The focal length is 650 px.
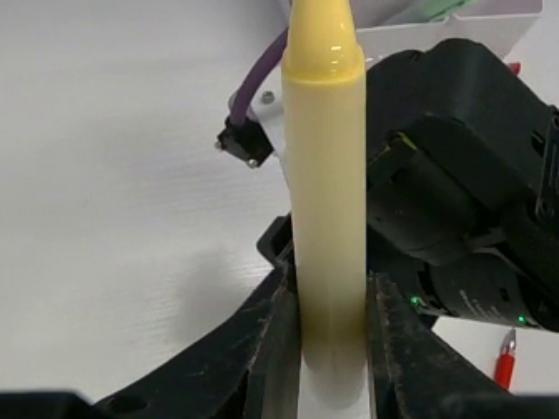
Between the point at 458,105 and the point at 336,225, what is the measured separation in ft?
0.276

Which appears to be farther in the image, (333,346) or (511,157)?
(511,157)

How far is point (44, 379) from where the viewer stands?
1.222 ft

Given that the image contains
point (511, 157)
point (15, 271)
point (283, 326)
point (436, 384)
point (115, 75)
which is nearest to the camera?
point (436, 384)

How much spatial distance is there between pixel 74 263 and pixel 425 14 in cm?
29.1

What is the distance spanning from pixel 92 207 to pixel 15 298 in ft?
0.232

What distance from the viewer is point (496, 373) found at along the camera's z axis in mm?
423

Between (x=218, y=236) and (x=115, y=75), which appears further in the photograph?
(x=115, y=75)

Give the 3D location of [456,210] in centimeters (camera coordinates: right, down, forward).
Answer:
(5.8, 0.0, 20.9)

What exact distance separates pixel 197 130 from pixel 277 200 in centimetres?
7.5

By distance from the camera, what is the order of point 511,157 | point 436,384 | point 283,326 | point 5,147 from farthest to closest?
point 5,147 > point 511,157 > point 283,326 > point 436,384

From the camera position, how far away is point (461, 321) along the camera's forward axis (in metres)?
0.439

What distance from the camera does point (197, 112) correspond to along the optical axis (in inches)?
18.59

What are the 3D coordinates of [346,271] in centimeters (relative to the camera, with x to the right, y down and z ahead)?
(1.3, 1.2, 12.7)

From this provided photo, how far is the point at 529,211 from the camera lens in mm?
192

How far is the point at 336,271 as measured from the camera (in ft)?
0.413

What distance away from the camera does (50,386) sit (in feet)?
1.219

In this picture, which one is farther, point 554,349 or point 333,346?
point 554,349

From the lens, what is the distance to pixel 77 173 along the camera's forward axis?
0.432m

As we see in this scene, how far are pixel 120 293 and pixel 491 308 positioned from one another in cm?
23.9

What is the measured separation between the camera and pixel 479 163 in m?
0.192

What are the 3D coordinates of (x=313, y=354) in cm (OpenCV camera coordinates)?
(0.6, 2.5, 11.3)

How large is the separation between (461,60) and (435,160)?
1.26 inches
